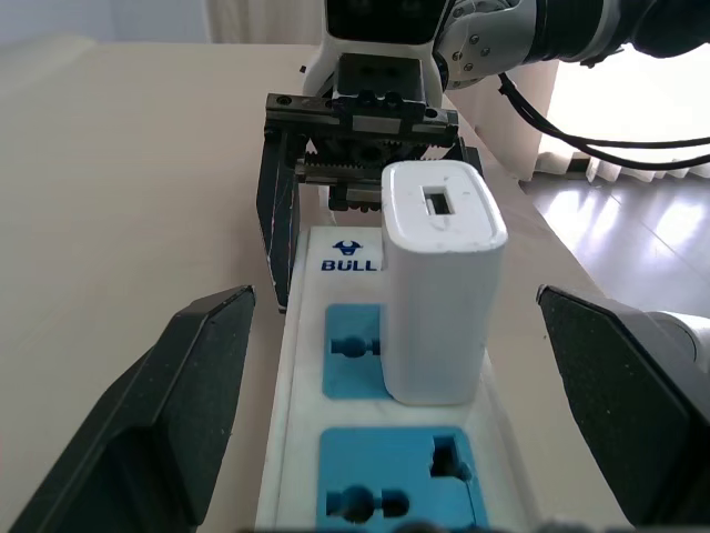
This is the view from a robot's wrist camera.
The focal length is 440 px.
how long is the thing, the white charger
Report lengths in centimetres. about 6.1 centimetres
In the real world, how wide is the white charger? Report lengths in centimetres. about 2.3 centimetres
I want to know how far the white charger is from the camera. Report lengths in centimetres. about 8.7 centimetres
